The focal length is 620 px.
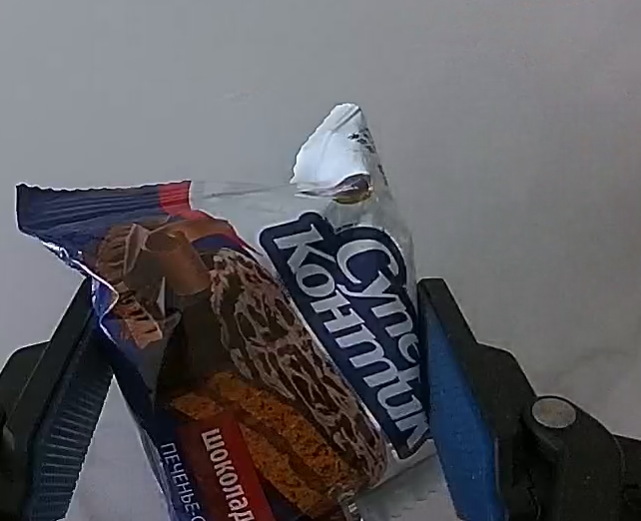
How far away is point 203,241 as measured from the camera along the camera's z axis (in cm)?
10.1

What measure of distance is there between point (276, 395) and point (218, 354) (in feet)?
0.038

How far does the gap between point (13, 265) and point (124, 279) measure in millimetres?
69

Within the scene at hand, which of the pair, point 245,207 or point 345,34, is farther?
point 345,34

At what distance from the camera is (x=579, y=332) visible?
0.586 feet

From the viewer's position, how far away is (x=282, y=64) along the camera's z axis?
183 millimetres

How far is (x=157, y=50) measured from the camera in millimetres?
175

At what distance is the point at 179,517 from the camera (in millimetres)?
94

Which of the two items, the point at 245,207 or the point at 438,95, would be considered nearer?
the point at 245,207

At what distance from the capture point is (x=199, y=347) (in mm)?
97

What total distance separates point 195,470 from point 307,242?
43 mm

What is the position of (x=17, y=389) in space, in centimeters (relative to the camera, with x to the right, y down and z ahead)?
(-4.4, 2.1, 8.3)

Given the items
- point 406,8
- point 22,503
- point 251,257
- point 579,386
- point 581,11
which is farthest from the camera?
point 581,11

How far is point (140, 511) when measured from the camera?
13.8cm

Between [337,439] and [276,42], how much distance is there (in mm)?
131

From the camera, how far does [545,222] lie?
188mm

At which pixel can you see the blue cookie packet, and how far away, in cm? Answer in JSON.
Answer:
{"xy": [246, 370], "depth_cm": 9.9}

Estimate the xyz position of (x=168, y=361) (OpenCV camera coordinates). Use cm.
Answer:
(-2.4, 1.7, 9.6)
